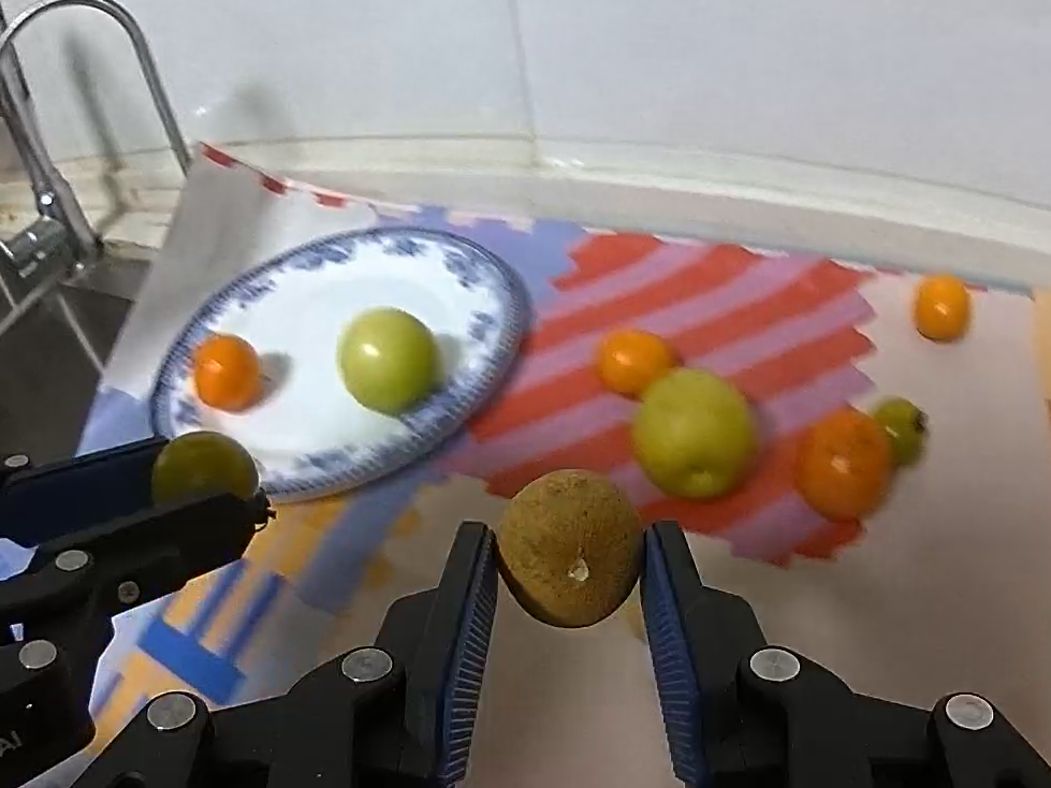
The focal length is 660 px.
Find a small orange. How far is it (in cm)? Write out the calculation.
Pixel: (632, 356)
Edges: (602, 381), (659, 337)
Size in the image = sqrt((659 - 602)^2 + (381 - 337)^2) = 72 px
Real size ≈ 3.3 cm
Depth = focal length * real size / size in the image = 660 * 3.3 / 72 = 30.2 cm
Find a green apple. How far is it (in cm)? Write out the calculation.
Pixel: (692, 435)
Edges: (637, 413), (755, 458)
Size in the image = sqrt((755 - 637)^2 + (458 - 413)^2) = 126 px
Real size ≈ 4.9 cm
Depth = focal length * real size / size in the image = 660 * 4.9 / 126 = 25.7 cm
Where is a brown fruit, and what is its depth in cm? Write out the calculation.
Pixel: (567, 531)
Edges: (517, 494), (623, 601)
Size in the image = sqrt((623 - 517)^2 + (601 - 494)^2) = 151 px
Real size ≈ 2.7 cm
Depth = focal length * real size / size in the image = 660 * 2.7 / 151 = 11.8 cm
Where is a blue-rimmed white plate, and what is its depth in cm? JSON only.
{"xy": [317, 444], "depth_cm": 29.8}
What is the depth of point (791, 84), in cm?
31.1
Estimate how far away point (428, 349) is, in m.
0.30
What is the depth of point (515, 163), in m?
0.41
